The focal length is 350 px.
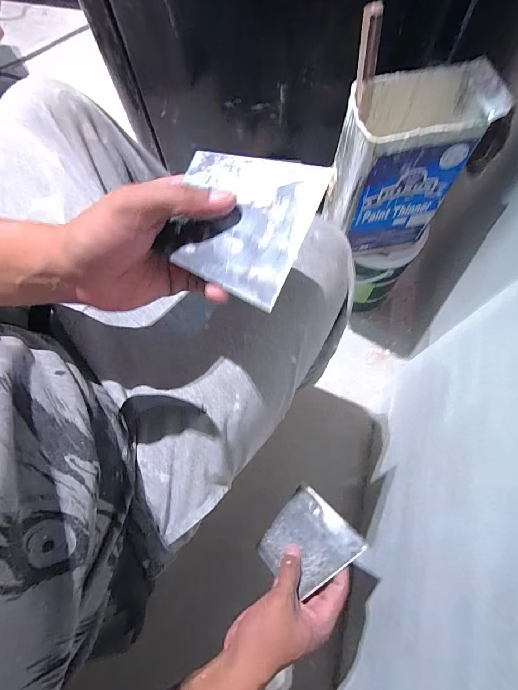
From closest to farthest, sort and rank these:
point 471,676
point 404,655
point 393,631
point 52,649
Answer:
point 52,649, point 471,676, point 404,655, point 393,631

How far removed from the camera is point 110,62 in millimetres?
696

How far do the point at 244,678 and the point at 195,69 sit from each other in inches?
37.04

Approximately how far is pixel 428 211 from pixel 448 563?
47.2 centimetres

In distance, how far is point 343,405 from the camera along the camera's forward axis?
2.512ft

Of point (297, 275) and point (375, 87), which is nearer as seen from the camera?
point (297, 275)

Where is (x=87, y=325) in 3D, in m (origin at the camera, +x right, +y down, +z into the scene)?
(-0.172, -0.020, 0.355)

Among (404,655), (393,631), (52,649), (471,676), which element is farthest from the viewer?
(393,631)

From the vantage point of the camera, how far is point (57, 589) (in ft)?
0.754

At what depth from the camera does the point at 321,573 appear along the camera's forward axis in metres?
0.401

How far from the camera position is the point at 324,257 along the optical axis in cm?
32.2

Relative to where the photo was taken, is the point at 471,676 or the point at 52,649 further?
the point at 471,676

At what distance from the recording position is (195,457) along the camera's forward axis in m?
0.324

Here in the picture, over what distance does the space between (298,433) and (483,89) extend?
65.0 centimetres

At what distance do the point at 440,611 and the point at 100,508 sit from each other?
0.342 metres

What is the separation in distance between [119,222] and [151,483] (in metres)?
0.232

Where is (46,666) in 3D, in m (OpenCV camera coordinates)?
(-0.126, 0.191, 0.213)

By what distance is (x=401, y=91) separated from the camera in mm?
454

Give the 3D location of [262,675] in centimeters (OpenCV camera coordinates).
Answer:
(0.3, 31.2, 33.8)

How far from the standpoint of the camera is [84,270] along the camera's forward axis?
0.234m

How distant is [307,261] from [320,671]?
73.9 centimetres

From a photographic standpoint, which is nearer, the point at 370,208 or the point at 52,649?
the point at 52,649

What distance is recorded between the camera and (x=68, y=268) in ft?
0.772
